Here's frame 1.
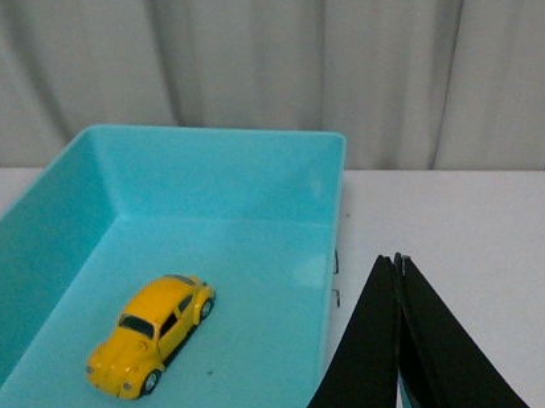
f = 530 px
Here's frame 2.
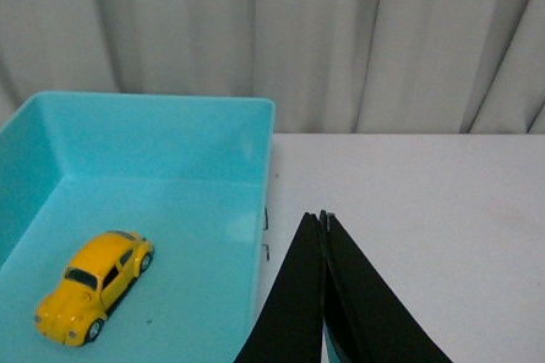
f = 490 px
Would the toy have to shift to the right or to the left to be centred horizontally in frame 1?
right
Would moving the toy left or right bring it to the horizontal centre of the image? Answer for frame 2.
right
